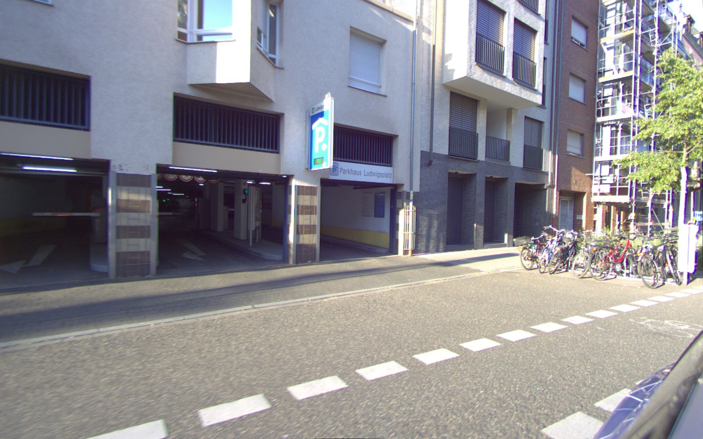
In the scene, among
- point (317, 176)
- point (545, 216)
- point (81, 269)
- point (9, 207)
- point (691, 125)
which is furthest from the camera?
point (545, 216)

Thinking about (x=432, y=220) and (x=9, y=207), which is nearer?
(x=432, y=220)

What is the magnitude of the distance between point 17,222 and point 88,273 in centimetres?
1042

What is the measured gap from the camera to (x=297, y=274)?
8.10 m

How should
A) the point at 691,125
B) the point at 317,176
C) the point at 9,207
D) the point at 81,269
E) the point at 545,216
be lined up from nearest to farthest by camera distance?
the point at 81,269 → the point at 317,176 → the point at 691,125 → the point at 9,207 → the point at 545,216

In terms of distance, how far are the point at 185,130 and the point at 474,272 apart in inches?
399

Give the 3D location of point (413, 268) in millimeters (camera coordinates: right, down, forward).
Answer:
(1703, 1321, 9344)

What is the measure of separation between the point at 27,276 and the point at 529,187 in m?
19.1

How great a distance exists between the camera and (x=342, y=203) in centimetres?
1517

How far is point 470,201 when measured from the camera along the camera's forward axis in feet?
47.0

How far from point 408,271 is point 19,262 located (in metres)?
9.22

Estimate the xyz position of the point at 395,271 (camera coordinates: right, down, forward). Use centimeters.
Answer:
(119, 131, 883)

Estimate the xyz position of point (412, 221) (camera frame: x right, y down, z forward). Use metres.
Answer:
(2.10, 0.20, 11.68)

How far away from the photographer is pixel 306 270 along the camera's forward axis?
8565mm

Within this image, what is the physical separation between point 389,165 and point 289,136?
365cm

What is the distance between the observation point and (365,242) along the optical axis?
13731 mm

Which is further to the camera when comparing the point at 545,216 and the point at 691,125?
the point at 545,216

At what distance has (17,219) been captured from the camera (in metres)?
14.4

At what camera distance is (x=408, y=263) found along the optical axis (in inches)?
401

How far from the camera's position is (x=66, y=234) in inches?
553

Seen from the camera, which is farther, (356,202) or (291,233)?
(356,202)

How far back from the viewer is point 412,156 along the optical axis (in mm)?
11648

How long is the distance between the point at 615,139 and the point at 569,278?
649 inches
